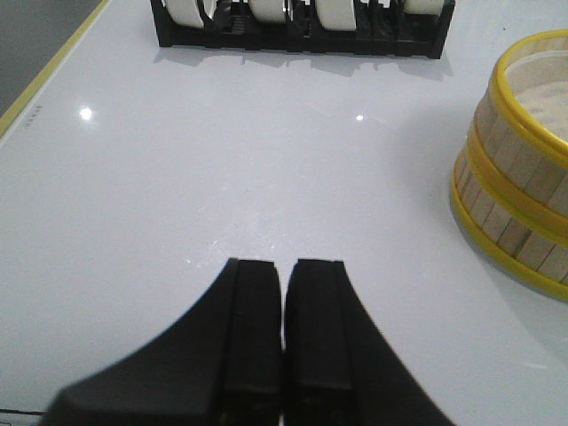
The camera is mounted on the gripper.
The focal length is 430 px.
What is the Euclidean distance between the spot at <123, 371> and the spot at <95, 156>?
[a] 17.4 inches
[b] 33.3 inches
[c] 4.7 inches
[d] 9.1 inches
a

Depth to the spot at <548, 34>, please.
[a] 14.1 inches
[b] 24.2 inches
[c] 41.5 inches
a

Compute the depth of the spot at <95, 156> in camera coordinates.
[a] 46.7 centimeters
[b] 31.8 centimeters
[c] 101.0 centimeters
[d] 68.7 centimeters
a

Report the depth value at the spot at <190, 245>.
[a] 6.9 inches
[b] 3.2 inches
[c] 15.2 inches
c

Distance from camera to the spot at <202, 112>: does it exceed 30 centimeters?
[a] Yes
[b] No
a

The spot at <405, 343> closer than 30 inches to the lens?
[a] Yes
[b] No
a

